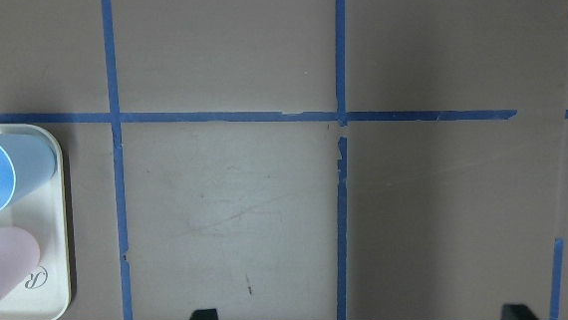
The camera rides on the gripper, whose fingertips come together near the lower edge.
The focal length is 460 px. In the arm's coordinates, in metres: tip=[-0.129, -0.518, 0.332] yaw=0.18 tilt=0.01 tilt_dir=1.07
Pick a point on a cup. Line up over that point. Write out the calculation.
Cup: at (27, 160)
Going straight down, the gripper lands at: (332, 170)
Gap right in the picture ≈ -0.294 m
Gap up in the picture ≈ 0.025 m
Picture right, in the arm's axes = (cos(yaw), sin(yaw)) = (cos(0.18), sin(0.18)) = (0.984, 0.179)
Picture up, in the arm's axes = (-sin(yaw), cos(yaw)) = (-0.179, 0.984)
Move = gap right × picture right + gap up × picture up = -0.294 × (0.984, 0.179) + 0.025 × (-0.179, 0.984) = (-0.294, -0.028) m
Target = tip + move = (-0.129, -0.518) + (-0.294, -0.028) = (-0.423, -0.546) m
Distance to move = √((-0.294)² + (-0.028)²) = 0.295 m
Lined up before moving (within 0.02 m)? 0.295 ≥ 0.02, so no
